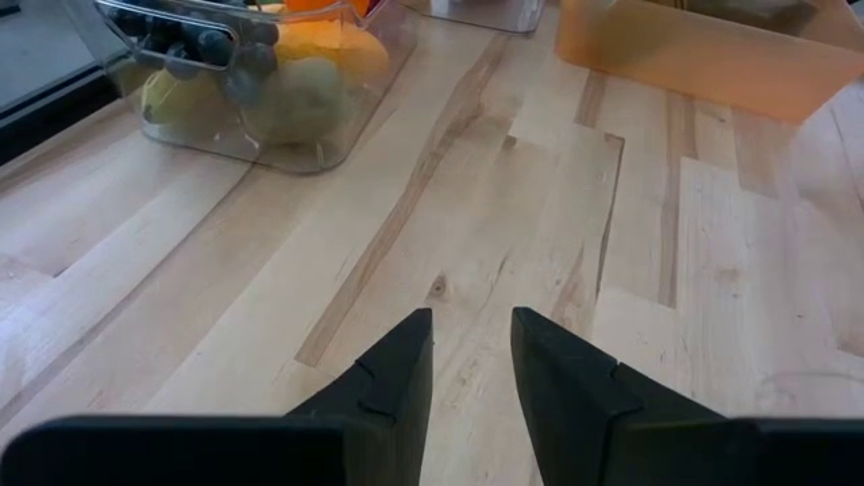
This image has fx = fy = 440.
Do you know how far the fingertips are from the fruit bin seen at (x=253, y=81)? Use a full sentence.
The fruit bin seen at (x=253, y=81) sits 0.205 m from the gripper's fingertips.
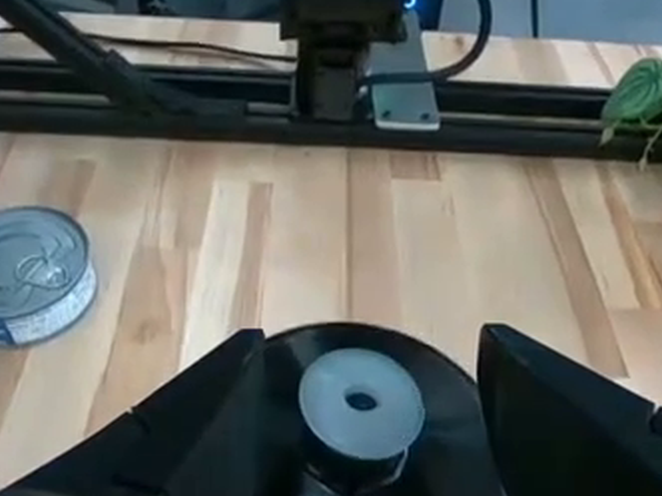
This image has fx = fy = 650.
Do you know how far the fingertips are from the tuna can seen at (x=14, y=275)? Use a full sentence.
The tuna can seen at (x=14, y=275) sits 0.319 m from the gripper's fingertips.
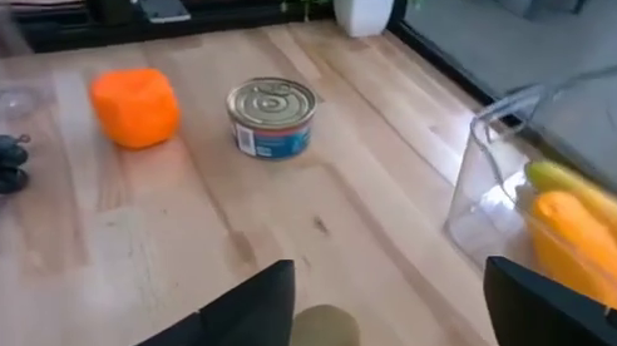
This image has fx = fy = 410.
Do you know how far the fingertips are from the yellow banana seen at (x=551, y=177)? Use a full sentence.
The yellow banana seen at (x=551, y=177) sits 0.333 m from the gripper's fingertips.
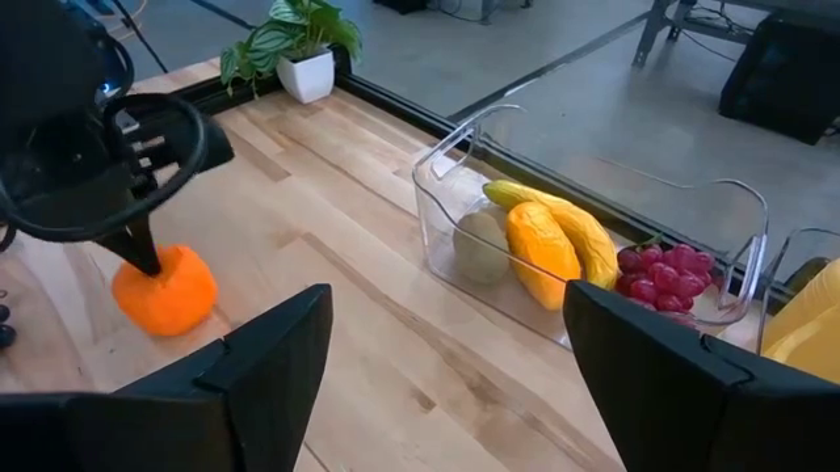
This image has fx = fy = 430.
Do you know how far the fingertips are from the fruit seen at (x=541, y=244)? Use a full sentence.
The fruit seen at (x=541, y=244) sits 0.283 m from the gripper's fingertips.
